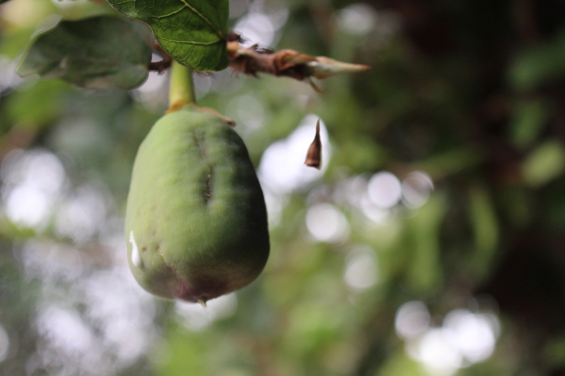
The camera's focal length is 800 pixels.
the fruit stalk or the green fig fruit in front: The green fig fruit
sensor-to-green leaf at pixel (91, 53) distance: 26 cm
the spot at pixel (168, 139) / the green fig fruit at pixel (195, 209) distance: 3 cm
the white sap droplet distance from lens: 24 cm
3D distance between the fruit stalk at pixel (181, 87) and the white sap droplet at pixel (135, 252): 6 cm
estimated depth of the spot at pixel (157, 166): 24 cm
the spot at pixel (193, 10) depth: 23 cm
